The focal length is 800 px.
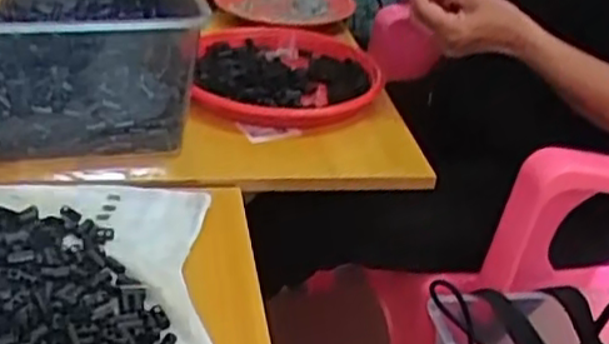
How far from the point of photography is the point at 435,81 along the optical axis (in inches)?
45.63

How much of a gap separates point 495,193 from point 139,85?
54.4 cm

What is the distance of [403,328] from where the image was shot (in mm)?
1062

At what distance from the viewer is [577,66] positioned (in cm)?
88.4

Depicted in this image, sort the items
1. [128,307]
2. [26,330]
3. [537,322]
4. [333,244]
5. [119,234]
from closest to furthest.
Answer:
[26,330], [128,307], [119,234], [537,322], [333,244]

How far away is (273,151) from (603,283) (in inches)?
18.40

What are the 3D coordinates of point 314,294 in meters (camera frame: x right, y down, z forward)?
(0.013, 0.158, 1.028)

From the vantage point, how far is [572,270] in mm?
996

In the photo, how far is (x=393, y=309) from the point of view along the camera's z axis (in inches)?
41.33

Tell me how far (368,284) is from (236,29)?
37.8cm

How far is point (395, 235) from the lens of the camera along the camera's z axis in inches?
40.99

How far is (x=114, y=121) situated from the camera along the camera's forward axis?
0.738m

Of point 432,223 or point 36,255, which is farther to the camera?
point 432,223

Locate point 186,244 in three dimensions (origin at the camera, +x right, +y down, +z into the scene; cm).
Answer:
(-9.7, 6.0, 65.4)

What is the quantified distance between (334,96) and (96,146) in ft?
1.006

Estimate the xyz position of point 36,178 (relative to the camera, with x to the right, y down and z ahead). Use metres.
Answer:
(-0.241, 0.006, 0.713)

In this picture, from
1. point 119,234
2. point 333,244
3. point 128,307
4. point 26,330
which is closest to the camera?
point 26,330

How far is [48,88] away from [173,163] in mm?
135

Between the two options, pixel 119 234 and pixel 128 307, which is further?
pixel 119 234

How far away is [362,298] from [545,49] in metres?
0.396

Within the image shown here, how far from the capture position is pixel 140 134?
2.481 ft

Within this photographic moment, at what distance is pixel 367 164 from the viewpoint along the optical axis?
2.629 feet

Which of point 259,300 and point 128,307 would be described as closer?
point 128,307
